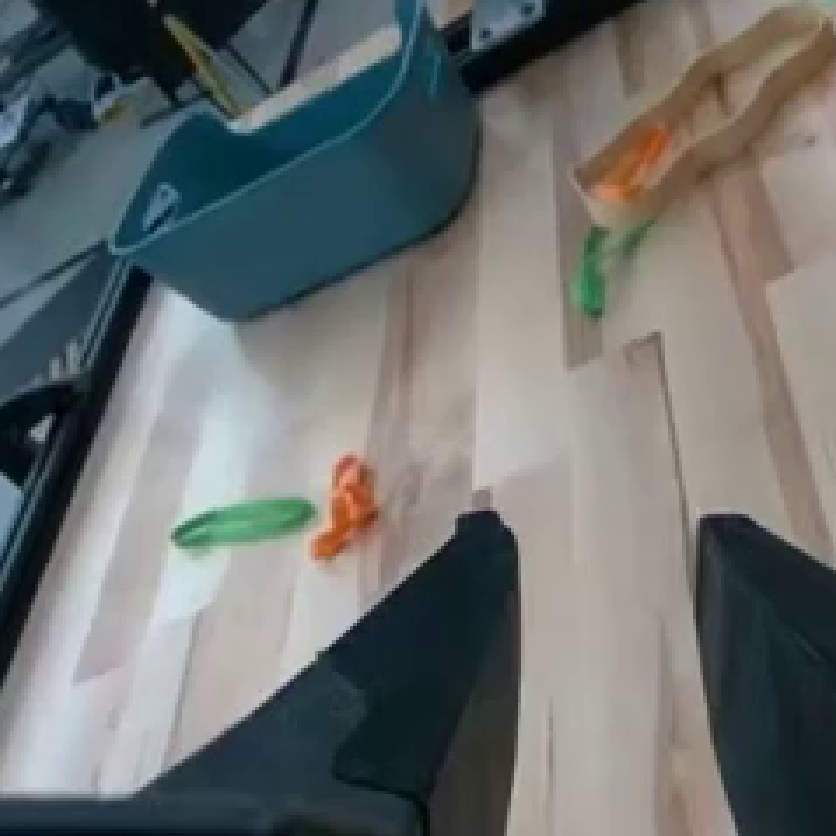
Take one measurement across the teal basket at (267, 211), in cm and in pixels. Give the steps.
Actual span ≈ 19.6 cm
Opposite edges: (149, 269), (464, 87)
Span in pixels = √((464 - 149)² + (269 - 87)²) = 364 px
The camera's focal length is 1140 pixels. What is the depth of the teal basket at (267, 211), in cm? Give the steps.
Distance = focal length × actual span / span in pixels = 1140 × 19.6 / 364 = 61.4 cm
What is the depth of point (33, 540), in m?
0.61
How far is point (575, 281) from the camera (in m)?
0.51
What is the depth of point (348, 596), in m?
0.45
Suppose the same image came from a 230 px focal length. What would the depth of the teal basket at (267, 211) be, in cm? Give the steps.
Distance = focal length × actual span / span in pixels = 230 × 19.6 / 364 = 12.4 cm
